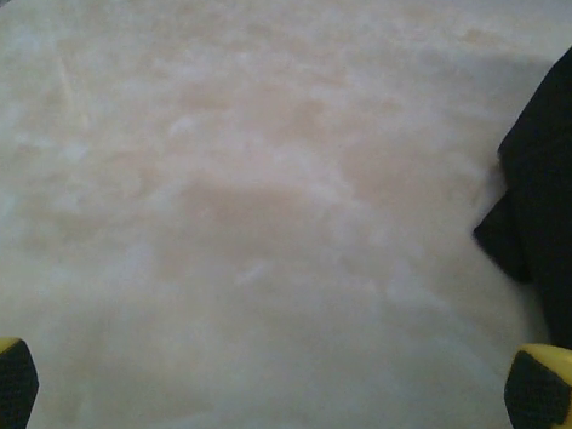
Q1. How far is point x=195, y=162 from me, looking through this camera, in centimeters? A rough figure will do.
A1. 24 cm

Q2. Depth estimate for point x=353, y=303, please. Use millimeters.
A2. 194 mm

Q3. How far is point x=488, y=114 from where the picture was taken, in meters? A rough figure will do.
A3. 0.29 m

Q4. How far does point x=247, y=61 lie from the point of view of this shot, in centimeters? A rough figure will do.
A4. 31 cm

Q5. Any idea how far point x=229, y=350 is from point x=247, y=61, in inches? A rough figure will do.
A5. 8 in

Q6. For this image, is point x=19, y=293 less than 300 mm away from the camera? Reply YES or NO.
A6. YES

